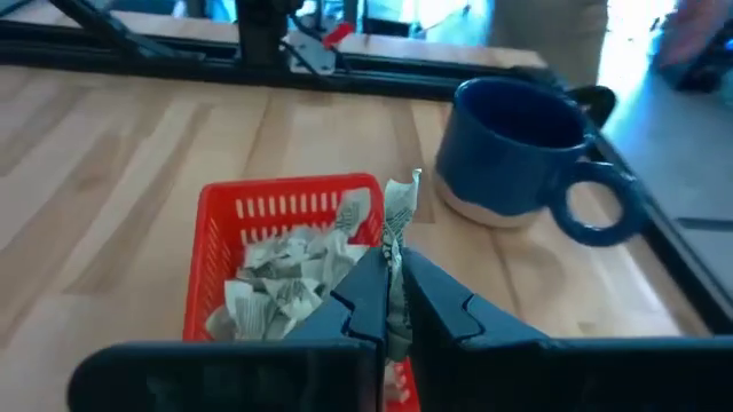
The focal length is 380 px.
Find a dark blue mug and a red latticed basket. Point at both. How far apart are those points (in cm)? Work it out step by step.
Dark blue mug: at (487, 192), depth ≈ 28.5 cm
Red latticed basket: at (250, 210), depth ≈ 24.8 cm
Offset in the image plane ≈ 17.0 cm
Depth offset = 28.5 - 24.8 = 3.7 cm
Straight-line distance = √(offset in the image plane² + depth offset²) = √(17.0² + 3.7²) = 17.4 cm
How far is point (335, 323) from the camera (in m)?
0.063
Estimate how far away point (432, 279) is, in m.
0.083
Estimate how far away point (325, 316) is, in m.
0.066
